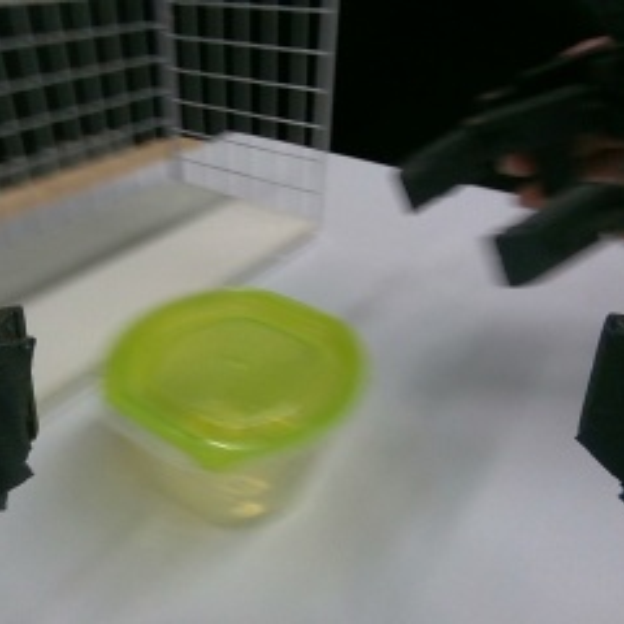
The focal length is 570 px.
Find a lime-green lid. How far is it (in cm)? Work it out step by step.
Pixel: (232, 370)
Opposite edges: (120, 412), (352, 334)
Span in pixels = sqrt((352 - 120)^2 + (412 - 334)^2) = 245 px
True span ≈ 10.2 cm
Distance = focal length * true span / span in pixels = 570 * 10.2 / 245 = 23.7 cm
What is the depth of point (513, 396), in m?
0.31
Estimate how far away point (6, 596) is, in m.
0.21
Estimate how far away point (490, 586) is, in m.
0.22
